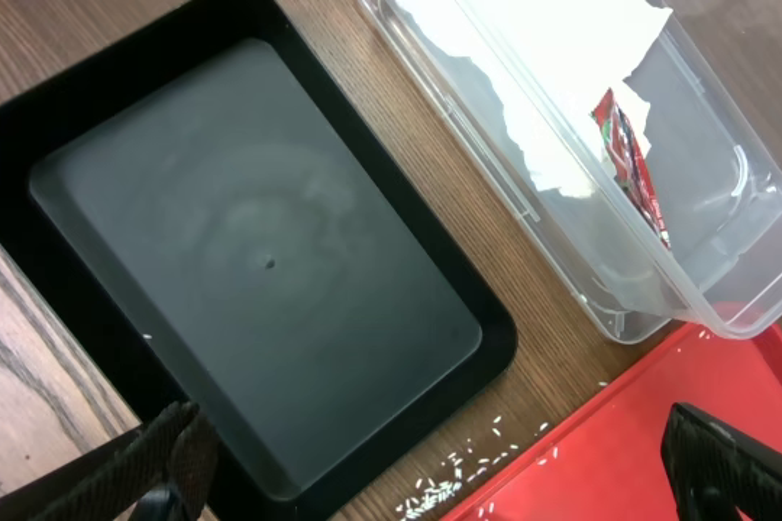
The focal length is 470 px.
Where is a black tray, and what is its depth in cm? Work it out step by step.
Pixel: (170, 304)
Edges: (89, 59), (391, 462)
Size in pixels = √((391 - 89)² + (462 - 59)²) = 504 px
Physical size ≈ 29.1 cm
Depth = focal length · physical size / size in pixels = 470 · 29.1 / 504 = 27.1 cm
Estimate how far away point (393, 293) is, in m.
0.30
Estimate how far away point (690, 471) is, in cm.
8.5
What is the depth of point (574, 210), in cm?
31.2
